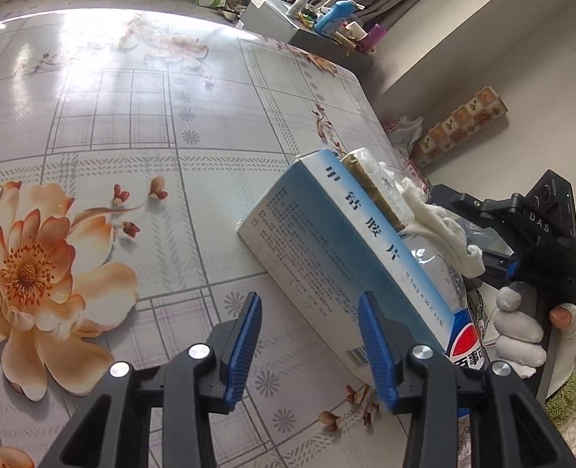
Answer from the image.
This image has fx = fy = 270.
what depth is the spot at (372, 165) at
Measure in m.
~0.149 m
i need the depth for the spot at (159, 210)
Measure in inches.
~5.8 in
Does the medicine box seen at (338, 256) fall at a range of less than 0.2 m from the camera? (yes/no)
Yes
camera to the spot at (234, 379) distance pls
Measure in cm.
~7.1 cm
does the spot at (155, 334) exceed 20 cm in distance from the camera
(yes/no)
No
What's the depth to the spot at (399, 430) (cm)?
~15.5 cm
